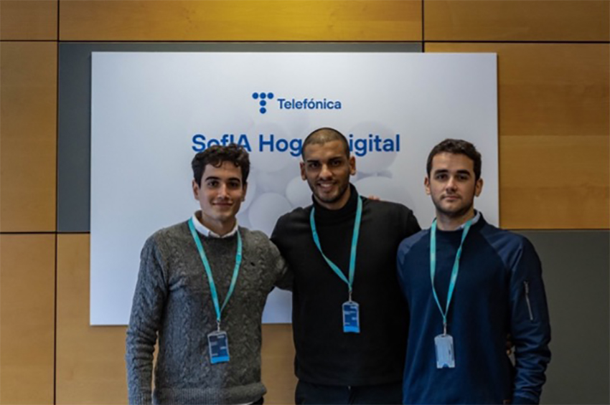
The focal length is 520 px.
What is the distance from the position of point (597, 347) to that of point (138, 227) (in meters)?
2.62

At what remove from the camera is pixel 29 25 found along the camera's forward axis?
2.89 m

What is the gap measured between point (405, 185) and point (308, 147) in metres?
0.75

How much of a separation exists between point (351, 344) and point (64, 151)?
187 centimetres

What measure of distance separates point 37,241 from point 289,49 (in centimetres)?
175

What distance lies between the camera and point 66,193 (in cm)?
286

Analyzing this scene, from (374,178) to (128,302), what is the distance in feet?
4.94

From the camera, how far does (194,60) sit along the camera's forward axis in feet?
9.32

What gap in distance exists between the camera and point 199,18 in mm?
2881

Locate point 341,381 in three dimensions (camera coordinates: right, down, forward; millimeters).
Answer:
(159, 772, 2238)

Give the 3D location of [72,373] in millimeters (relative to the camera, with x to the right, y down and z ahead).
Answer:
(-1272, 936, 2850)

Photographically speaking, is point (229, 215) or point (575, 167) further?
point (575, 167)

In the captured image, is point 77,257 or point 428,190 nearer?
point 428,190

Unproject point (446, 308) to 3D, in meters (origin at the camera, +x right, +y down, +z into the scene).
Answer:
(0.57, 0.42, 2.08)

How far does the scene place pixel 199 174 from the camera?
221 cm

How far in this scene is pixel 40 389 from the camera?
2.86 meters

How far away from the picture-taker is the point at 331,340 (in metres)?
2.28

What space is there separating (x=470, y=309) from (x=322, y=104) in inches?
53.8

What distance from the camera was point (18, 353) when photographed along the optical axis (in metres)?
2.86

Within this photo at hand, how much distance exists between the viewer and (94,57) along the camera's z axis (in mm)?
2846

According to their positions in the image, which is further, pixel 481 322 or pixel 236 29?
pixel 236 29
